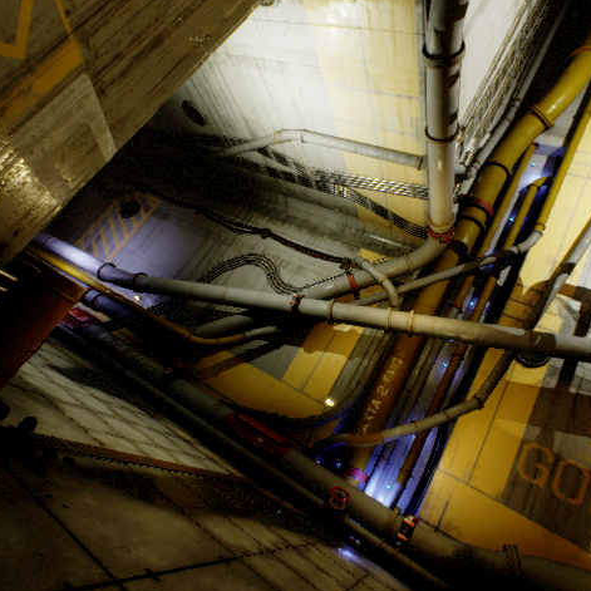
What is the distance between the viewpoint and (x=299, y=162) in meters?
11.0

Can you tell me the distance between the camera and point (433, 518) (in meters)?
8.11

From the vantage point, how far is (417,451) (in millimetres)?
8827

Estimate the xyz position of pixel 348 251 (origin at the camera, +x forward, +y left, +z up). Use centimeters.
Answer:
(1189, -163, 132)

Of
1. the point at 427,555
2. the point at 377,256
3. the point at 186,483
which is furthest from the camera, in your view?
the point at 377,256

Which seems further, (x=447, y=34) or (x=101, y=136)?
(x=447, y=34)

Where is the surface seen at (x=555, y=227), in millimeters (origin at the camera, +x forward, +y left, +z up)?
(10216, -7071, 1838)

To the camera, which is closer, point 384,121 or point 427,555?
point 427,555

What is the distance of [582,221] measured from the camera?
33.0 feet

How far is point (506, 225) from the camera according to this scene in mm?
11192

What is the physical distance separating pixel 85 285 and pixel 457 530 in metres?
12.5

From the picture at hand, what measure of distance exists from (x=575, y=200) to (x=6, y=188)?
12.5 m

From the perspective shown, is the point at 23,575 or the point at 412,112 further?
the point at 412,112

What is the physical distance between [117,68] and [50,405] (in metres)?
3.76

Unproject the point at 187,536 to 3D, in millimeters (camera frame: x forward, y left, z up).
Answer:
(3293, 826, -1890)

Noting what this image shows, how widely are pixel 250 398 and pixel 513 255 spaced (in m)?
7.79

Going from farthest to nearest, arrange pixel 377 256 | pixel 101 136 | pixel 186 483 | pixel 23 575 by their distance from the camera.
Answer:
1. pixel 377 256
2. pixel 186 483
3. pixel 101 136
4. pixel 23 575

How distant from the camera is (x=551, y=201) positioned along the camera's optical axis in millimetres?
10182

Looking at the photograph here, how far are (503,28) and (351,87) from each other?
4705 millimetres

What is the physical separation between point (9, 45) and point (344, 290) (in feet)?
30.3

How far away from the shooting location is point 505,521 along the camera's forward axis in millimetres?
7692

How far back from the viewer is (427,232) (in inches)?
407

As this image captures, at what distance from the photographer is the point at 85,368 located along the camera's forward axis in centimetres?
892
